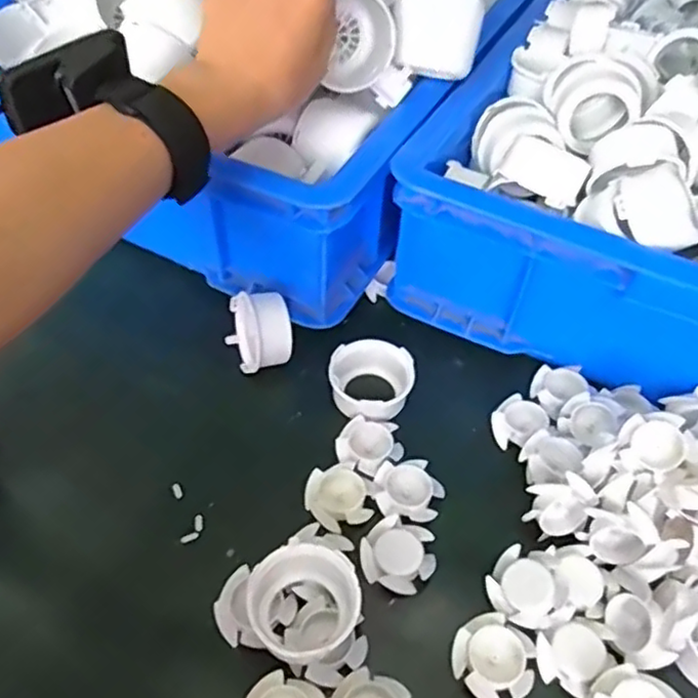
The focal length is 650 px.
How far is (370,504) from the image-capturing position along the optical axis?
38.2 cm

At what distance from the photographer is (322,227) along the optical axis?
38.7 cm

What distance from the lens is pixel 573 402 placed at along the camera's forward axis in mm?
416

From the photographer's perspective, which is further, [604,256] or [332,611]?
[604,256]

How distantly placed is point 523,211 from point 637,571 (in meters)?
0.21

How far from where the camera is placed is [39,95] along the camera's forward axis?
30.3cm

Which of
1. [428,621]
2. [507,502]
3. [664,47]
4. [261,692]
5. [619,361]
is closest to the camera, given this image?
[261,692]

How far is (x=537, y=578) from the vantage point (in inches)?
13.41

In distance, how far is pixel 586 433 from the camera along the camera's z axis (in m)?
0.41

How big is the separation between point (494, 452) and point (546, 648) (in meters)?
0.12

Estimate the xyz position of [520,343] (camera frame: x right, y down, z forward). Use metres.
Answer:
(0.118, -0.004, 0.445)

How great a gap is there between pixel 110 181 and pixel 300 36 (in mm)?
149

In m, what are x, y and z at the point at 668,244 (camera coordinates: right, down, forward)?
(0.178, -0.058, 0.361)

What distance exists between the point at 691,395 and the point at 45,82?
15.75 inches

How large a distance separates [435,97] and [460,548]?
30.2 cm

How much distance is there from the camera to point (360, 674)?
0.32 meters

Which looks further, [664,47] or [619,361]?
[664,47]

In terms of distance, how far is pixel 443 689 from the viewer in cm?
32.3

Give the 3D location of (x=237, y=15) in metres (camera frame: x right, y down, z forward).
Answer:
(-0.060, -0.179, 0.349)

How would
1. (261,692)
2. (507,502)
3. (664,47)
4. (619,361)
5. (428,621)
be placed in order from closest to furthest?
(261,692)
(428,621)
(507,502)
(619,361)
(664,47)

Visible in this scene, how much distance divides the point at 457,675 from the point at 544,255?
0.768 ft

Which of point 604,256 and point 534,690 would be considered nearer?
point 534,690

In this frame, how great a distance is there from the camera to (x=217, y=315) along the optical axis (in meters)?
0.47
